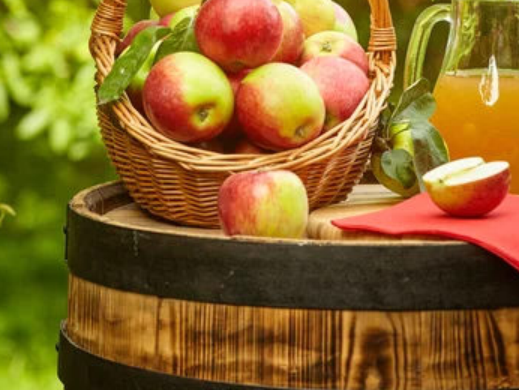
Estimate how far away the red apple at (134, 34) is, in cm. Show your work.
Edge pixels: (116, 52), (159, 20)
Physical size ≈ 4.6 cm
Size in the image = √((159 - 116)² + (52 - 20)²) = 54 px
Focal length ≈ 2170 px
Depth = focal length · physical size / size in the image = 2170 · 4.6 / 54 = 184.9 cm
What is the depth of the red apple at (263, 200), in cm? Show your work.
Edge pixels: (217, 204), (308, 204)
Physical size ≈ 6.9 cm
Size in the image = 308 - 217 = 91 px
Depth = focal length · physical size / size in the image = 2170 · 6.9 / 91 = 164.5 cm
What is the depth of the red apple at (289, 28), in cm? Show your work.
Edge pixels: (288, 3), (287, 63)
Physical size ≈ 5.1 cm
Size in the image = √((288 - 287)² + (63 - 3)²) = 60 px
Depth = focal length · physical size / size in the image = 2170 · 5.1 / 60 = 184.4 cm
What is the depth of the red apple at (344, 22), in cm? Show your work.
Edge pixels: (335, 2), (354, 40)
Physical size ≈ 3.8 cm
Size in the image = √((354 - 335)² + (40 - 2)²) = 42 px
Depth = focal length · physical size / size in the image = 2170 · 3.8 / 42 = 196.3 cm
